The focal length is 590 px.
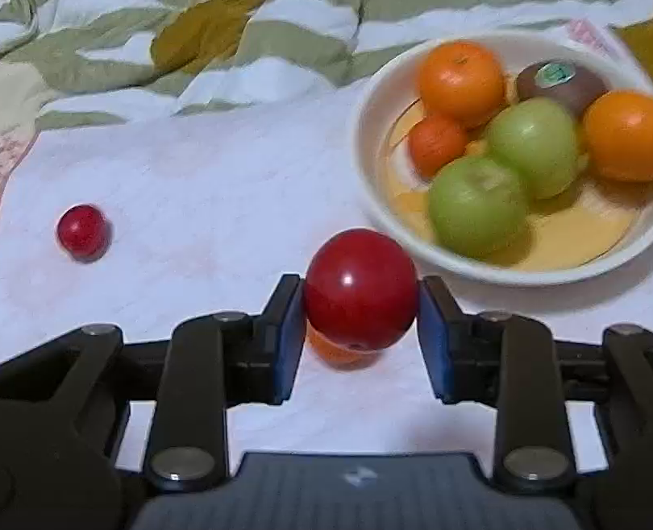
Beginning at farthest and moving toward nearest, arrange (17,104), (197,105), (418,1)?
(418,1), (17,104), (197,105)

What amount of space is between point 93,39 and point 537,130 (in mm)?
707

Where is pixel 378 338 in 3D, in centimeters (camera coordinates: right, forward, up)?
(1.2, 13.7, -1.7)

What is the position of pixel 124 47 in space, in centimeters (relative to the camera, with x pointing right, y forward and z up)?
(-28.4, 76.2, 29.0)

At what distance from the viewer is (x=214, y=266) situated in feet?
1.124

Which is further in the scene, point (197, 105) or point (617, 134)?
point (197, 105)

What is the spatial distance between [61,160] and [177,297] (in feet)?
0.551

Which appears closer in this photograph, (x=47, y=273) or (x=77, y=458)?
(x=77, y=458)

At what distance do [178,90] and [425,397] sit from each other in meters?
0.581

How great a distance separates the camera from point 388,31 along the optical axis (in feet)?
2.469

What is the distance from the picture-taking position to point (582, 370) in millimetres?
92

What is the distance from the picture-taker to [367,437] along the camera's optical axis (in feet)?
0.914

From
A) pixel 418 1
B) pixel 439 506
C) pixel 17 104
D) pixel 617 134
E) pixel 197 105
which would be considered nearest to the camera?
pixel 439 506

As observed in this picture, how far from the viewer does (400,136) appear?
371mm

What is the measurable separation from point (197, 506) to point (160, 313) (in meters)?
0.283

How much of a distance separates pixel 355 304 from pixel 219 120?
320 millimetres

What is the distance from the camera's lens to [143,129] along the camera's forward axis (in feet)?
1.411

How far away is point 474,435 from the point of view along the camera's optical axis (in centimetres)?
27.2

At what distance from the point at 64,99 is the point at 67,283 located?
1.594ft

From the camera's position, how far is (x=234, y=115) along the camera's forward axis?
42.6cm

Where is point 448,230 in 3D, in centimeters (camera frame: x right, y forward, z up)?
(5.9, 29.0, 1.6)

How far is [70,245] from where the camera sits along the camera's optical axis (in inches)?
13.51

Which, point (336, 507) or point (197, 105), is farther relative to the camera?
point (197, 105)
